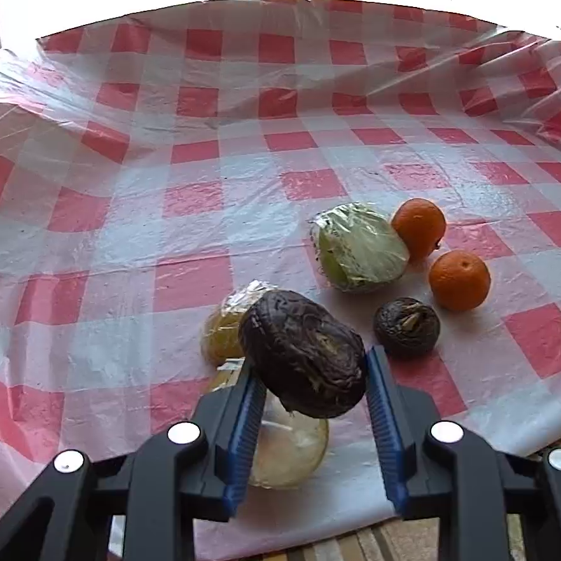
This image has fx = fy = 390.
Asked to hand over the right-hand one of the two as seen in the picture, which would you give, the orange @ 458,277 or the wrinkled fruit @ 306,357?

The orange

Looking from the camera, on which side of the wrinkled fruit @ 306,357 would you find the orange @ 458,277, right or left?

Right

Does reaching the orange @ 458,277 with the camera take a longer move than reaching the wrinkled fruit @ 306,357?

Yes

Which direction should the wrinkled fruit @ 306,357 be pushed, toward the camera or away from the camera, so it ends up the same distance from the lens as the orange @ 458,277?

Away from the camera

